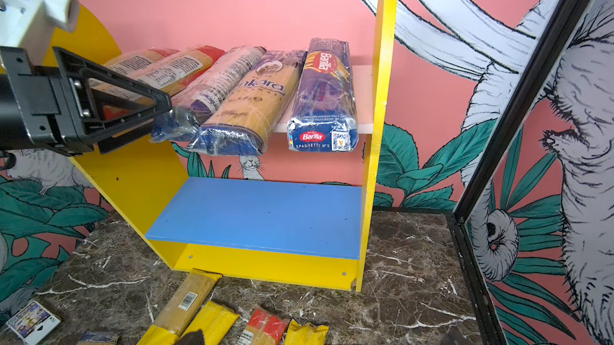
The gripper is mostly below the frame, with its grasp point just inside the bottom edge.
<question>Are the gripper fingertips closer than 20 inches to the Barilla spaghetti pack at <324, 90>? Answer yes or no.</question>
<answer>yes</answer>
